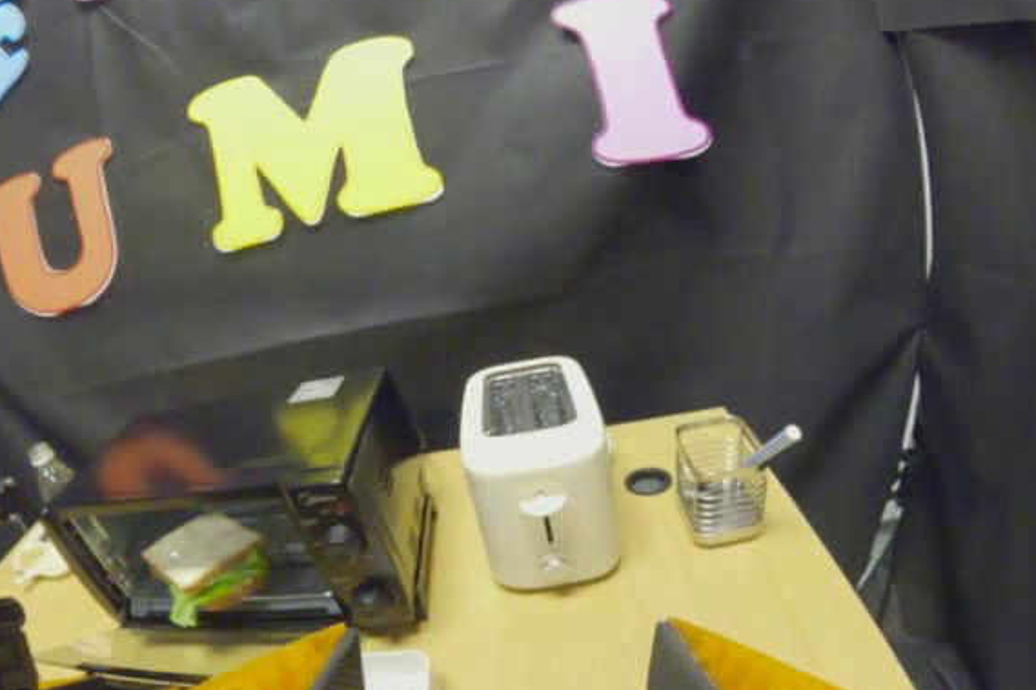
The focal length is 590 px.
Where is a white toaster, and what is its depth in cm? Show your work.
Location: (536, 446)
Edge pixels: (471, 487), (608, 459)
Size in the image = √((608 - 471)² + (487 - 459)²) = 140 px
Actual size ≈ 11.3 cm
Distance = focal length × actual size / size in the image = 590 × 11.3 / 140 = 47.6 cm
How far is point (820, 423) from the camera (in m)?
0.85
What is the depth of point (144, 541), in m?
0.56
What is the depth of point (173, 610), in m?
0.48
